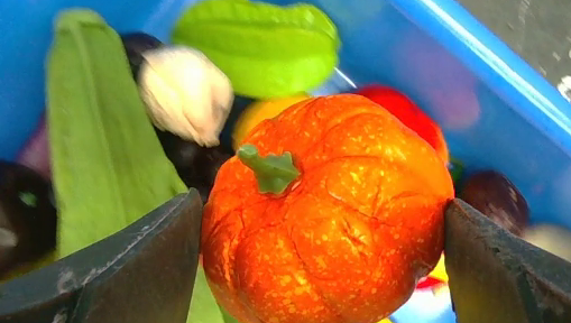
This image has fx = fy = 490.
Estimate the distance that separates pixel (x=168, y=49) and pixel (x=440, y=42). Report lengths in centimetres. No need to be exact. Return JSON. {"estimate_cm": 13}
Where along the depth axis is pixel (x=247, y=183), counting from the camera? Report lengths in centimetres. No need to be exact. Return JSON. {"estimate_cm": 14}
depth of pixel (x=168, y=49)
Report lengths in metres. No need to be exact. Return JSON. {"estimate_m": 0.24}
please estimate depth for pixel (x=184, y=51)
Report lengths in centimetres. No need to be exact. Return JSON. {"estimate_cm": 24}
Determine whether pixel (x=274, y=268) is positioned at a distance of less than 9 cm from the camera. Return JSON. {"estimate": false}
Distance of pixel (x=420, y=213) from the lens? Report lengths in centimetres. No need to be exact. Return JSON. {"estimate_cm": 12}
